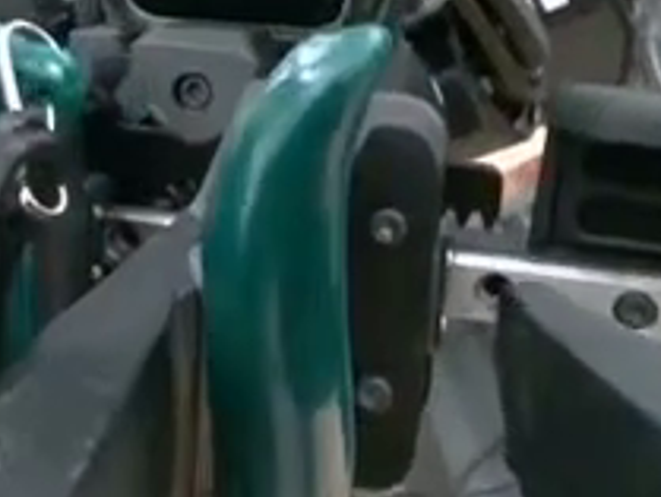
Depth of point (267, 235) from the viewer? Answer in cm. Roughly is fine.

10 centimeters or so.

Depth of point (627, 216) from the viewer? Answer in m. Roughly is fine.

0.16 meters or so.

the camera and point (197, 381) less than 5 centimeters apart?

No

